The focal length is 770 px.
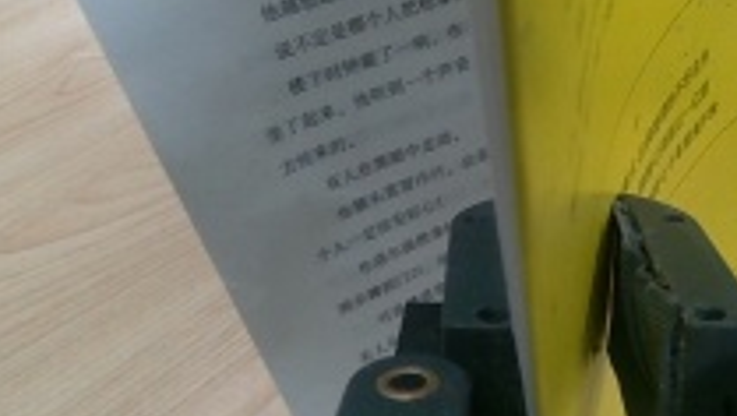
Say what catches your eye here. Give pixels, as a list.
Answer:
- printed page (287, 26)
- yellow cover (692, 8)

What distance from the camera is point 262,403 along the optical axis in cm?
22.9

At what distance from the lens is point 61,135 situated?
296mm

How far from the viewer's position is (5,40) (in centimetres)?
32.8

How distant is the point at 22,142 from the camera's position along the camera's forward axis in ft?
0.961

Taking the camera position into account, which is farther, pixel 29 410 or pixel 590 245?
pixel 29 410

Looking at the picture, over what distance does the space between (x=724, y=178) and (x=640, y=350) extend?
7.8 cm

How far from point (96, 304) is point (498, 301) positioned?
0.644 feet

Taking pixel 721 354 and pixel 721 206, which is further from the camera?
pixel 721 206

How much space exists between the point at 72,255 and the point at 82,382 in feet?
0.153

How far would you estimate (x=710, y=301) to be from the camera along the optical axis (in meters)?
0.071

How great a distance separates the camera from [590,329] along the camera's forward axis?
0.289ft

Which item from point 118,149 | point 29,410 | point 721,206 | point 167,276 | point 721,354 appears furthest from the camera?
point 118,149

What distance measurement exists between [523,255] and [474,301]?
0.014 meters

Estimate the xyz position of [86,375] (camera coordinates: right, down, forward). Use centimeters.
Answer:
(-8.1, 4.9, 23.6)

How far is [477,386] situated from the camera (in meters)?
0.077

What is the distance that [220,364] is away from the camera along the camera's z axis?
237 millimetres

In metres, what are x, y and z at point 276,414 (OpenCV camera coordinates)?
(-0.026, 0.060, 0.227)
